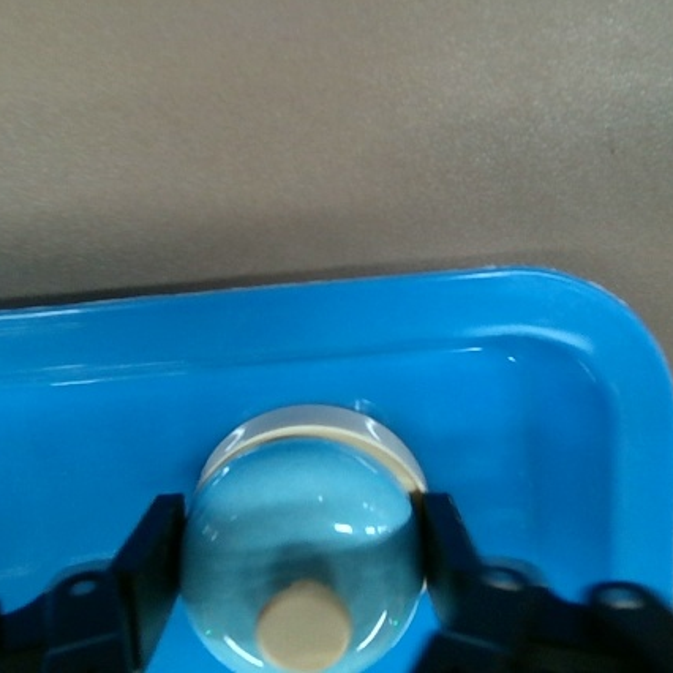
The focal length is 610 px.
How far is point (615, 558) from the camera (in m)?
0.133
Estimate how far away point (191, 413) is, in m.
0.158
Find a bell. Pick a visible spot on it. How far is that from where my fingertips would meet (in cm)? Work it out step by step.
Where the fingertips would meet: pixel (303, 518), depth ≈ 16.4 cm
Bell: pixel (307, 531), depth ≈ 12.9 cm
Forward = object depth − fingertip depth = 12.9 − 16.4 = -3.5 cm
Right of the fingertips ≈ 0.3 cm
Down from the fingertips ≈ -1.0 cm
Total distance = √(forward² + right² + down²) = √((-3.5)² + 0.3² + (-1.0)²) = 3.7 cm
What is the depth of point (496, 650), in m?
0.087
